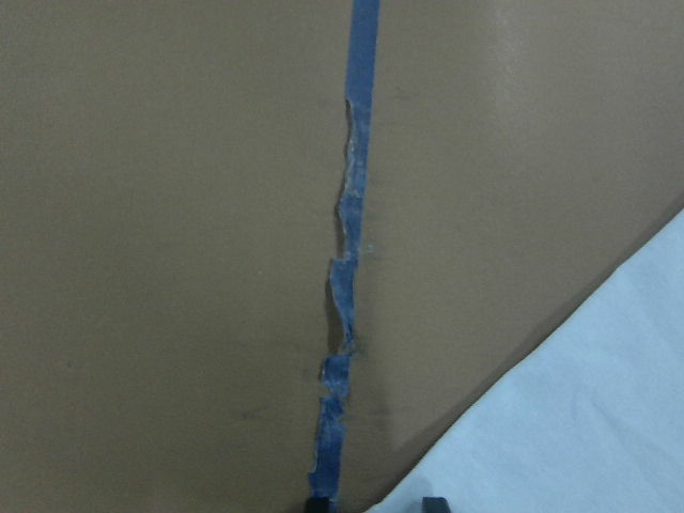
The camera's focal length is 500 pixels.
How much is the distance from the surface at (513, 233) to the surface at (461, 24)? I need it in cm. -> roughly 8.3 cm
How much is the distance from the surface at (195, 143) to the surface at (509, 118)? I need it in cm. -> roughly 11.5 cm
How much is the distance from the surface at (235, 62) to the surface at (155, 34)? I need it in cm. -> roughly 2.8 cm
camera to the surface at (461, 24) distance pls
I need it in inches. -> The surface at (461, 24) sits about 7.5 in away.
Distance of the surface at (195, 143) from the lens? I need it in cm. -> Roughly 16.5 cm from the viewpoint.
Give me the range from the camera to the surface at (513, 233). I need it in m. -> It's roughly 0.181 m from the lens.
